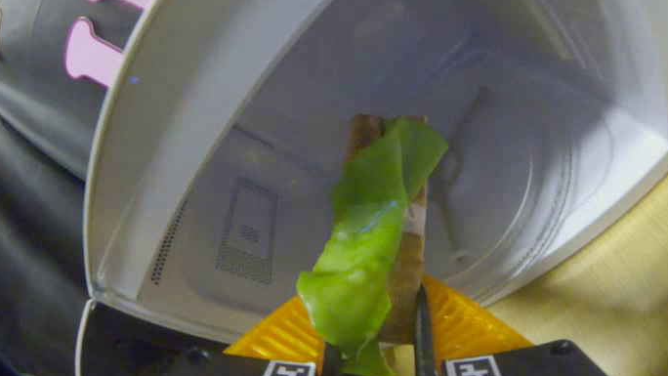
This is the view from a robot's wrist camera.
Operator: More than 1 inch between the camera and the surface at (216, 75)? Reply YES or NO.
Robot: YES
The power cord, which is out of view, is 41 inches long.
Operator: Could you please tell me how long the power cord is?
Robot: The power cord is 41 inches long.
Operator: please estimate depth for the point at (370, 236)
Robot: Seen from the camera, the point at (370, 236) lies at a depth of 4.1 inches.
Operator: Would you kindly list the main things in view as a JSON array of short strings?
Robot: ["microwave-like appliance", "green leafy item", "brown strip-shaped object", "orange gripper fingers", "pink object", "tan surface"]
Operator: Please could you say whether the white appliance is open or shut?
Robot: The white appliance is open.
Operator: How far does the surface at (279, 46) lie from the point of view of this shot?
Robot: The range from the camera to the surface at (279, 46) is 2.7 inches.
Operator: What's the depth to the surface at (376, 305)?
Robot: From where the picture was taken, the surface at (376, 305) is about 3.8 inches away.
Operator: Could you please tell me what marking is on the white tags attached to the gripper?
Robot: Black-and-white square pattern
